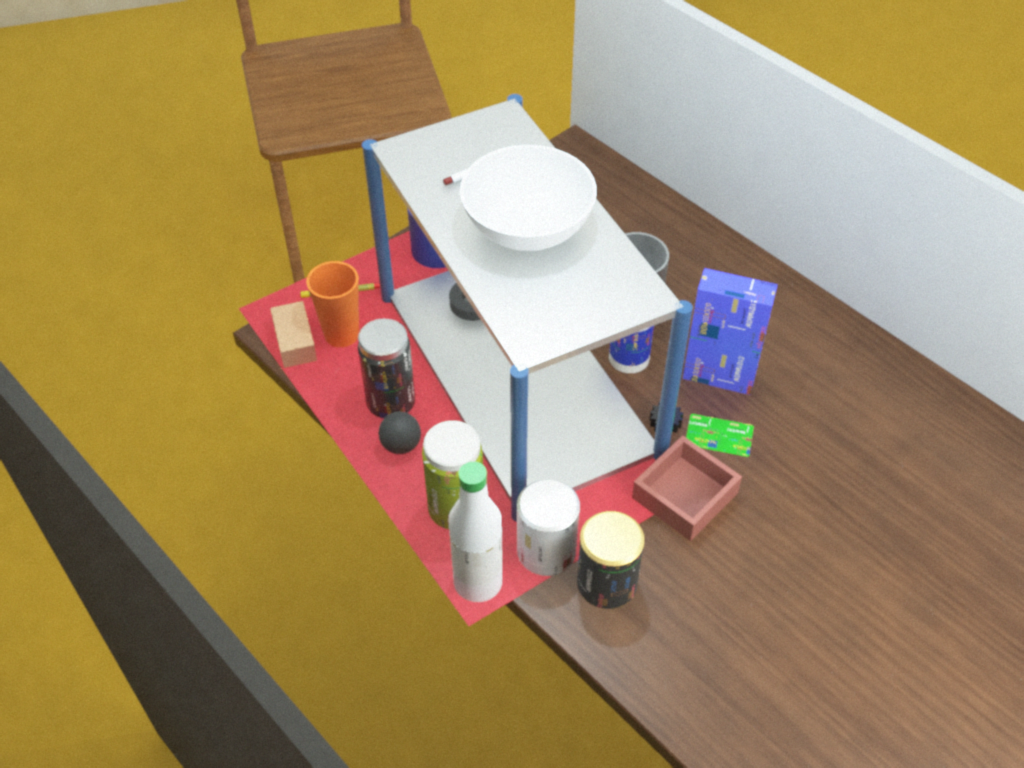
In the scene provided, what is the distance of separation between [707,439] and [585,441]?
16.6 cm

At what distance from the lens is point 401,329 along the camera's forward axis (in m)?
1.550

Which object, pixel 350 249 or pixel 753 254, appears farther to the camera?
pixel 350 249

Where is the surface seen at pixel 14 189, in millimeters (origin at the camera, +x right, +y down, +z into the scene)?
(-1353, -529, 3250)

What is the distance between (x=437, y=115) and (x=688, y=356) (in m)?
1.291

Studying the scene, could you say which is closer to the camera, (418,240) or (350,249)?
(418,240)

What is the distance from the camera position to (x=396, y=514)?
1.534 m

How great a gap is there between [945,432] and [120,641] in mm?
1191

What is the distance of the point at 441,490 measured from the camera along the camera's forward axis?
1446mm

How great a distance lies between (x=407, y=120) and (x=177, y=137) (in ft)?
3.246

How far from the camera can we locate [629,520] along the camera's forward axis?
4.587 feet

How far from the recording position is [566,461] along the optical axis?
1570mm

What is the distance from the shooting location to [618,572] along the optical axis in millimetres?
1377

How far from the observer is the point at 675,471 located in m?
1.571

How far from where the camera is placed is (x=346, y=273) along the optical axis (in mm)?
1670

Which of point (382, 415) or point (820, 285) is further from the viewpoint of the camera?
point (820, 285)

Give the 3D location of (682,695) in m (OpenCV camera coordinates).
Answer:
(0.197, 0.359, 1.377)
